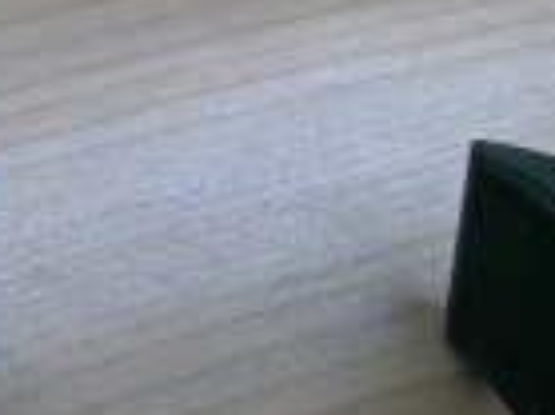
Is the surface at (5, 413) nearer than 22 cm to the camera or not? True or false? True
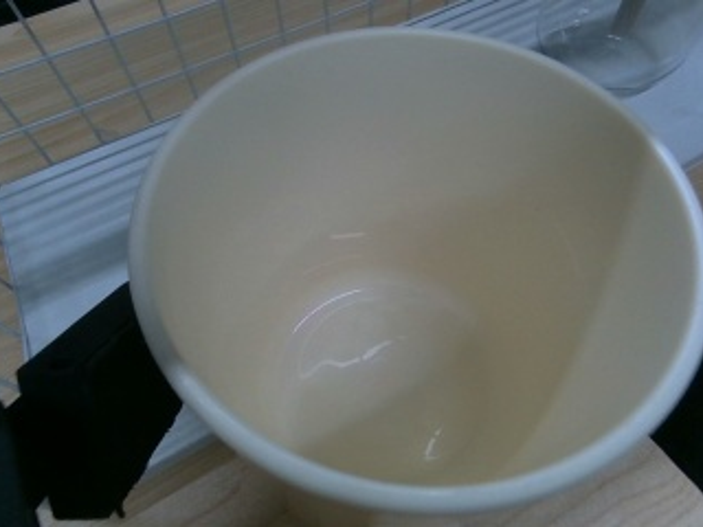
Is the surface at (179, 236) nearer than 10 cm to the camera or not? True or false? True
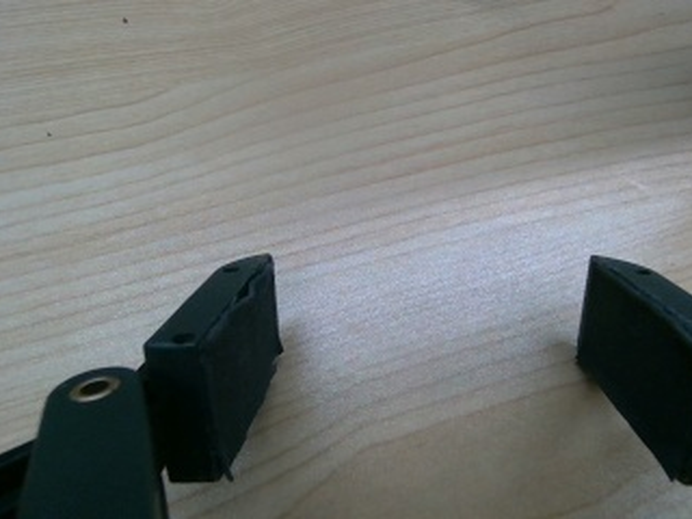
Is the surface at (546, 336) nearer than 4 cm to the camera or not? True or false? False
